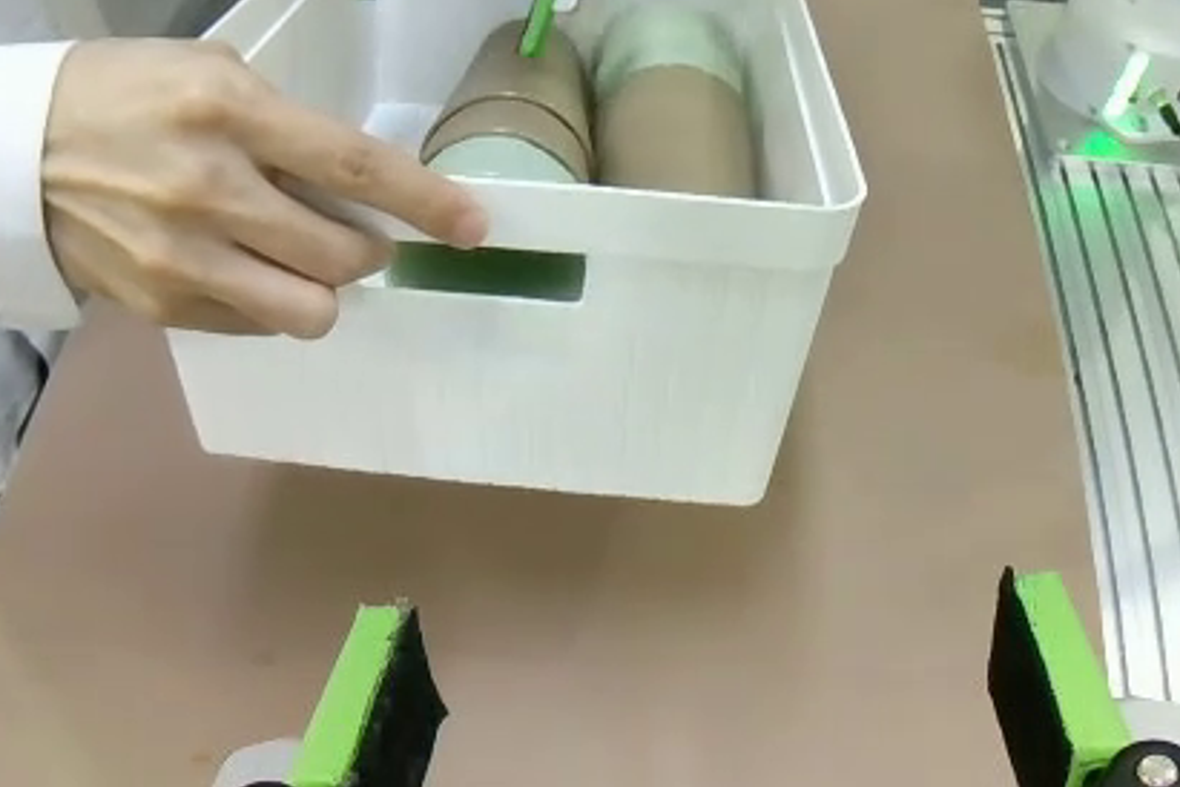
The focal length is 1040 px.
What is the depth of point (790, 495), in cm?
52.5
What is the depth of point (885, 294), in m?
0.607
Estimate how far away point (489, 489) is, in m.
0.531
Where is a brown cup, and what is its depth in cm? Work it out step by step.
Pixel: (676, 122)
Edge pixels: (598, 132), (750, 132)
Size in the image = 750 − 598 = 152 px
Actual size ≈ 7.4 cm
Depth = focal length × actual size ÷ size in the image = 1040 × 7.4 ÷ 152 = 50.6 cm
